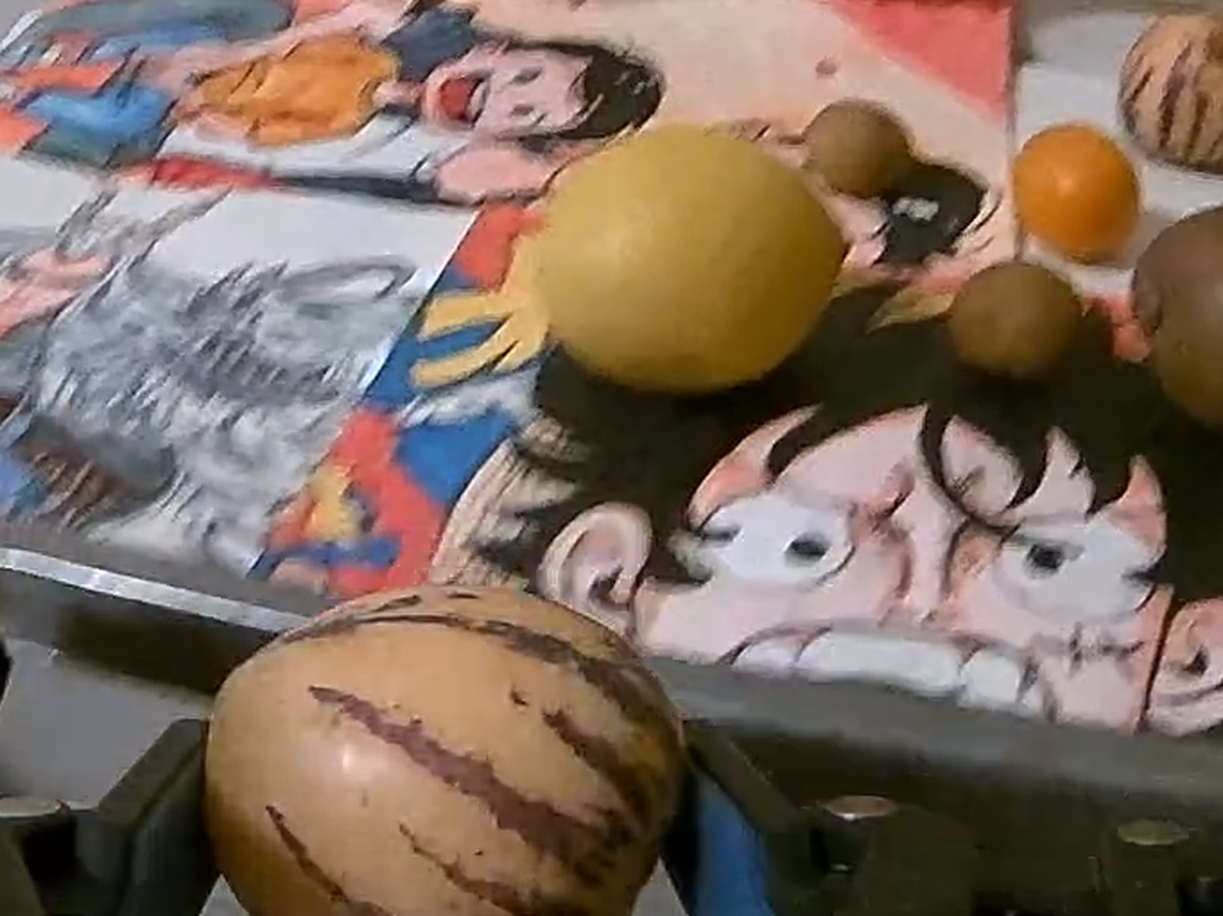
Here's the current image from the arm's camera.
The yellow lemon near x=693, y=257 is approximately 63 mm in width.
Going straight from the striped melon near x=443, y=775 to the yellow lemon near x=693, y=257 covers 163 mm.
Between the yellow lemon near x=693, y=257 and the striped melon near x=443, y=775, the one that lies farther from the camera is the yellow lemon.
